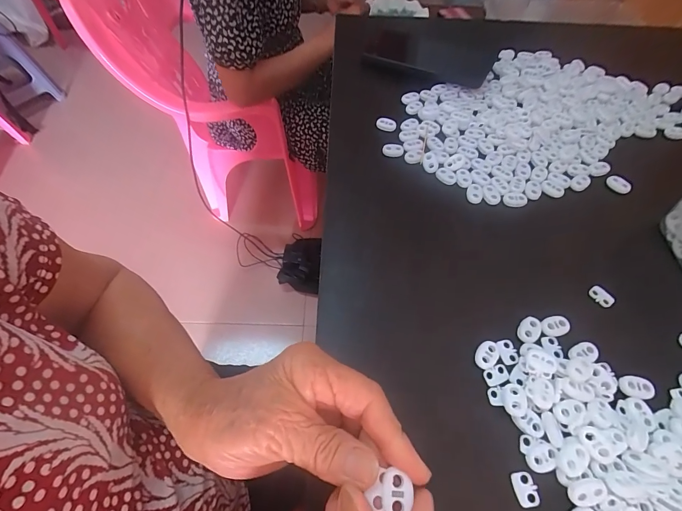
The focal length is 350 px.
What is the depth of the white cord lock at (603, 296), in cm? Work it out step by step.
Edge pixels: (590, 287), (612, 305)
True size ≈ 2.4 cm
Size in pixels = √((612 − 590)² + (305 − 287)²) = 28 px
Distance = focal length × true size ÷ size in pixels = 350 × 2.4 ÷ 28 = 30.0 cm
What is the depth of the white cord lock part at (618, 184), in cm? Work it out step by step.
Edge pixels: (607, 177), (629, 192)
True size ≈ 2.7 cm
Size in pixels = √((629 − 607)² + (192 − 177)²) = 27 px
Distance = focal length × true size ÷ size in pixels = 350 × 2.7 ÷ 27 = 35.0 cm
